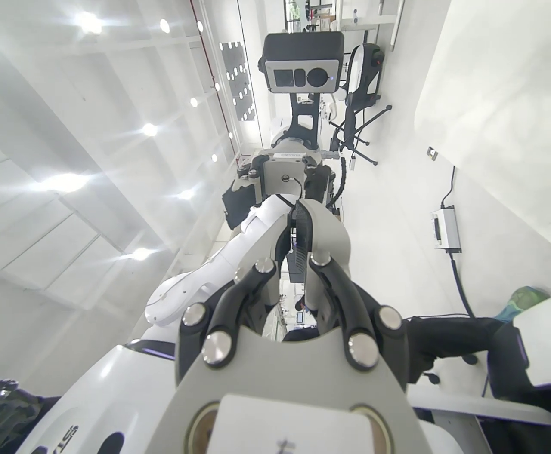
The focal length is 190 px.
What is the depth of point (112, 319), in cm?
358.7
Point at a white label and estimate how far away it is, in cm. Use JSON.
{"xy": [249, 424], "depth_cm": 4.5}
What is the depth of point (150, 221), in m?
4.123
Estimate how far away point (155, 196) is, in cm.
421.9
